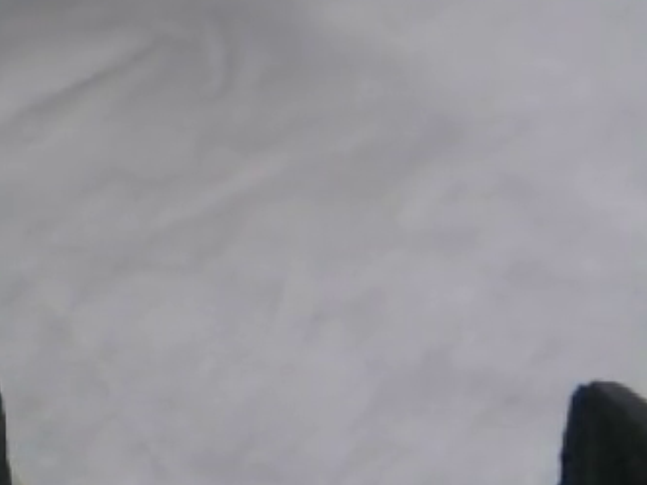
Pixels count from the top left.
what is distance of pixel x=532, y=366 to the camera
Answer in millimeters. about 205 mm
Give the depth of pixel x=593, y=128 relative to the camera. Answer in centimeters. about 21.3 cm
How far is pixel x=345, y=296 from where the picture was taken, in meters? about 0.215 m
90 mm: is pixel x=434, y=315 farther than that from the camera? yes
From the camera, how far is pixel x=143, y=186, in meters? about 0.230 m
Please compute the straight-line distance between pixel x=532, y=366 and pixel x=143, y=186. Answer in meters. about 0.098 m
